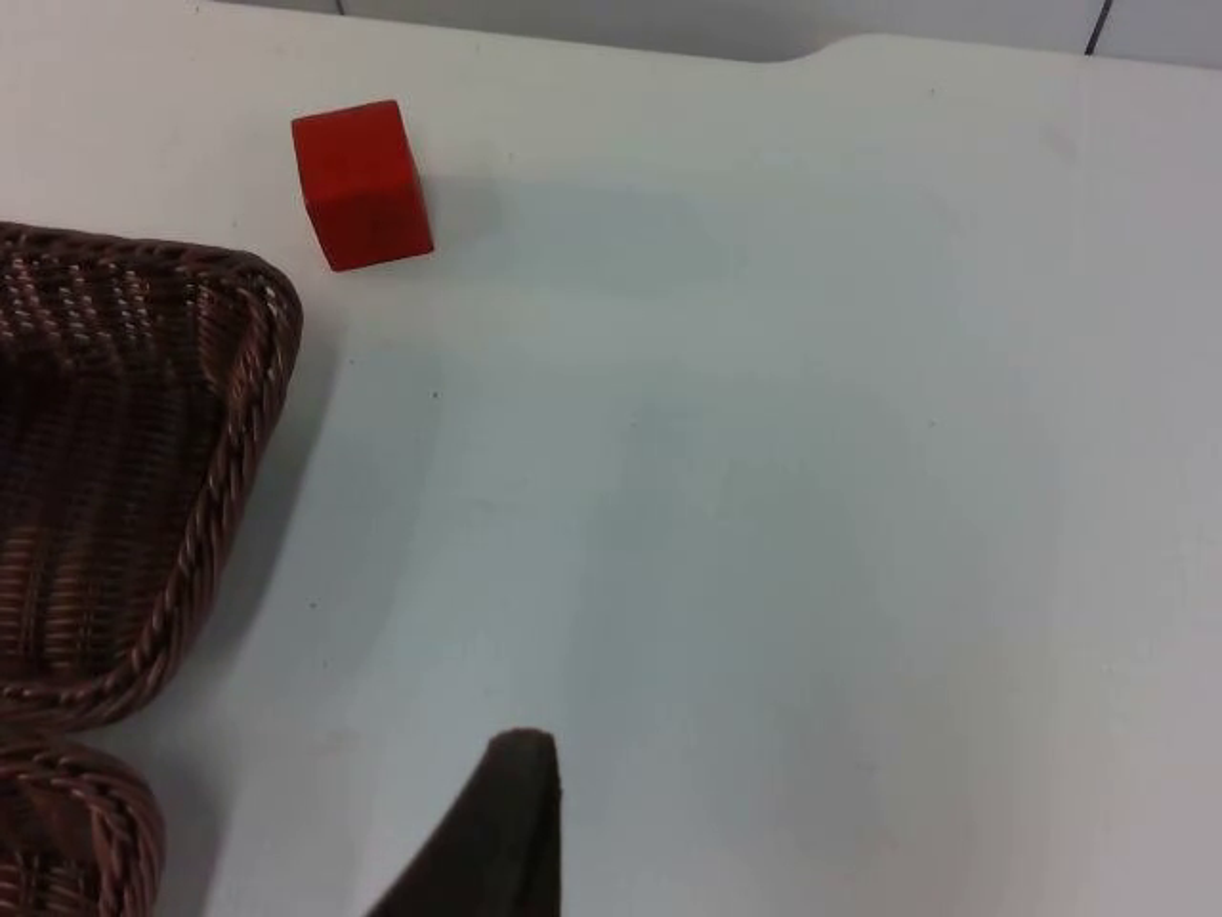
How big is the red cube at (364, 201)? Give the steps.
Actual size ≈ 6.7 cm
Opposite edges: (345, 110), (377, 261)
Apparent size = √((377 - 345)² + (261 - 110)²) = 154 px
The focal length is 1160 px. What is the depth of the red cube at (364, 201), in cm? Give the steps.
Distance from the camera = focal length · actual size / apparent size = 1160 · 6.7 / 154 = 50.5 cm
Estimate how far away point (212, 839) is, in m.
0.428
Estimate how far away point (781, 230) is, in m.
0.545
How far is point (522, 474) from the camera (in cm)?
49.1
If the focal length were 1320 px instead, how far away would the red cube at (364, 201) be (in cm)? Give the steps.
Distance from the camera = focal length · actual size / apparent size = 1320 · 6.7 / 154 = 57.4 cm
